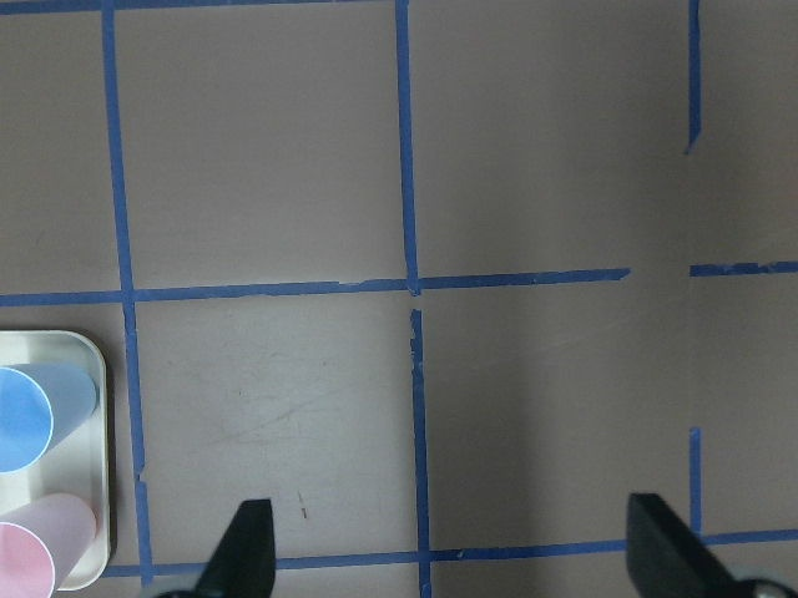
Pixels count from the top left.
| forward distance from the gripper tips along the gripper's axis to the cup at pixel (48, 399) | 26.1 centimeters |
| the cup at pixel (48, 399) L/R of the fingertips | left |
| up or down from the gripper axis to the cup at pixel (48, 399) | down |
